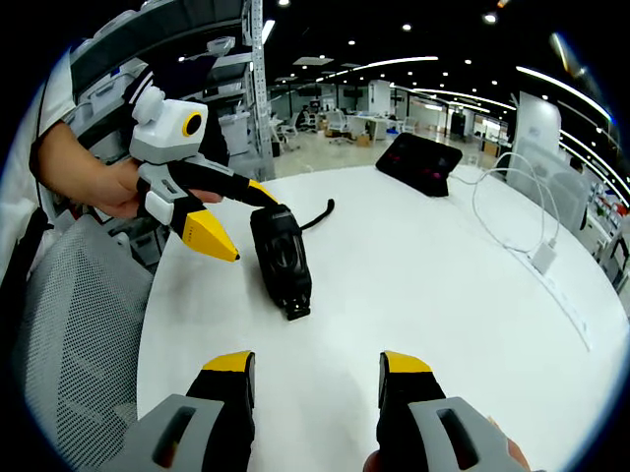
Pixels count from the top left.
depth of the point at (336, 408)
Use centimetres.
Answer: 12.9 centimetres
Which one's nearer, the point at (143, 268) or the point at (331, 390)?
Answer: the point at (331, 390)
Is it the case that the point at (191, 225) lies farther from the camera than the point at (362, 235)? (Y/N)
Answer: N
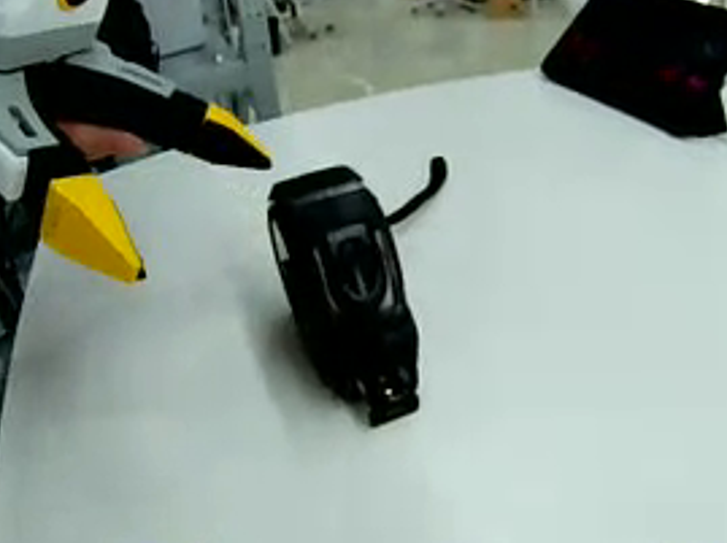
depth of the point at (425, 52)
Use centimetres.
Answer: 330.9 centimetres
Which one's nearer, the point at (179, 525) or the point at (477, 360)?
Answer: the point at (179, 525)
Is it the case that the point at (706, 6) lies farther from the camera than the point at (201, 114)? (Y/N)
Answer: Y
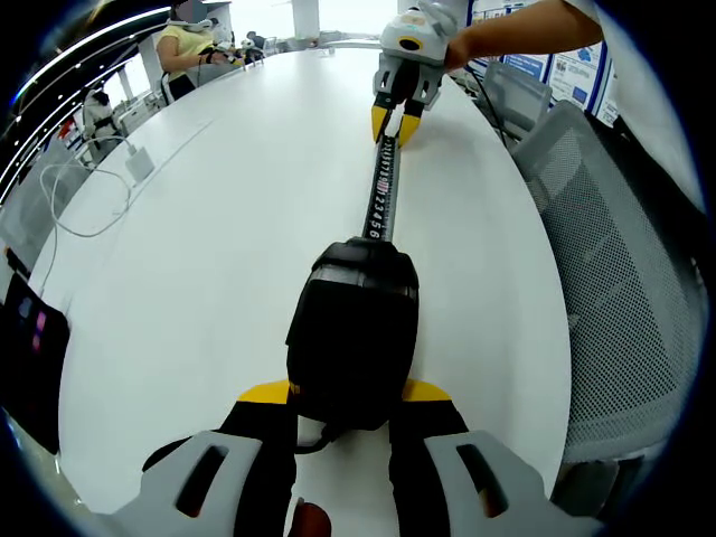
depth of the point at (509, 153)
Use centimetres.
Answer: 29.9 centimetres
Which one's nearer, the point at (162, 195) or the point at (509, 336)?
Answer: the point at (509, 336)
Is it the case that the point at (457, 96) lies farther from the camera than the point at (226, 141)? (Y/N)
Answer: Y
